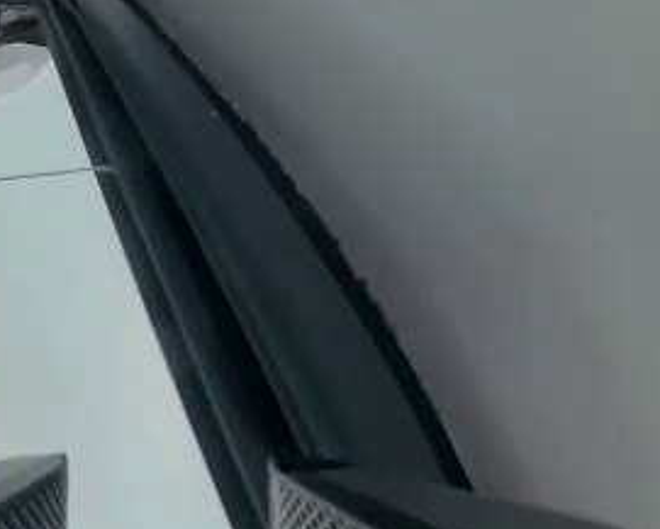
1. Which is nearest the camera out of the point at 144,230 and the point at 278,137?
the point at 144,230
2. Let me check the distance from the bar at 200,298 to the point at 30,40.
48.4 centimeters
3. Quick one: how much further out is the point at 303,120 than the bar at 200,298?
11.6 centimeters
4. depth from camera for the point at 359,28
23.4 centimeters
5. Distance of the point at 312,15 from camera < 37 centimeters? Return a boolean.
true
